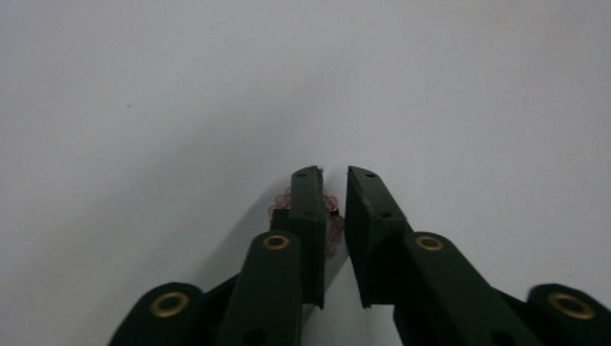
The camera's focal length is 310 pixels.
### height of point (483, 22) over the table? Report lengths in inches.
Its height is 0 inches.

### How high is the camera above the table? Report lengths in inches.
The camera is at 5 inches.

